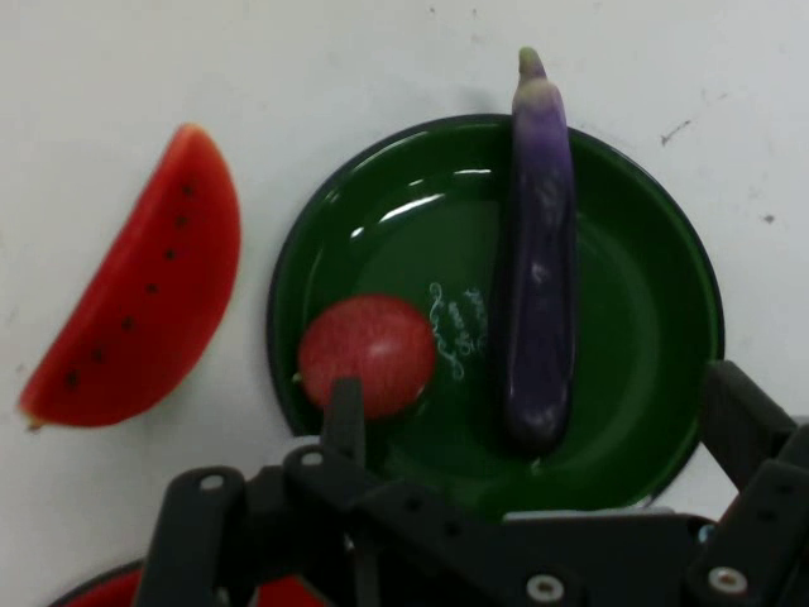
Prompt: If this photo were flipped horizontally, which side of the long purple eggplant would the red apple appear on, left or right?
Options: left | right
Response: right

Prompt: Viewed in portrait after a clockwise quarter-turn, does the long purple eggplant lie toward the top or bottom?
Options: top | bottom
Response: bottom

